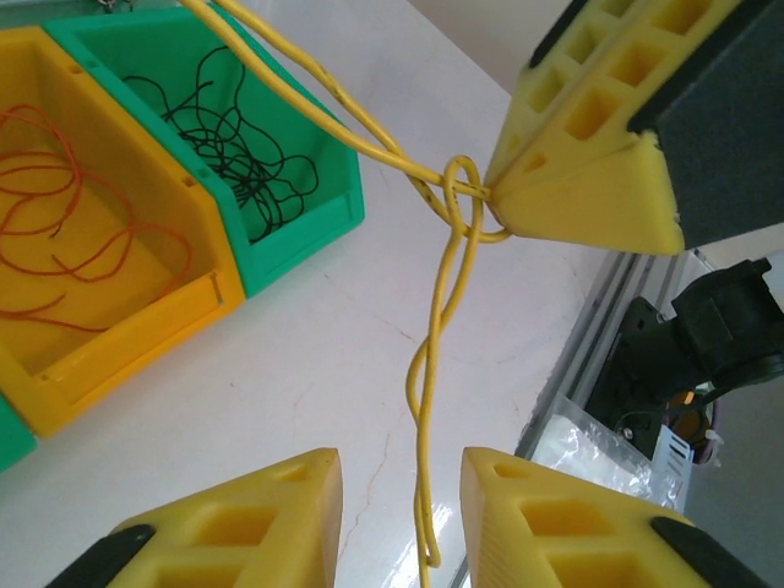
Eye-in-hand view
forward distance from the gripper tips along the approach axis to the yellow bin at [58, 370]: 104 mm
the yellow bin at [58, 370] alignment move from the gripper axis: left by 150 mm, down by 50 mm
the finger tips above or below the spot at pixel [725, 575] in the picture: above
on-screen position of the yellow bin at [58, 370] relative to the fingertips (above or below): above
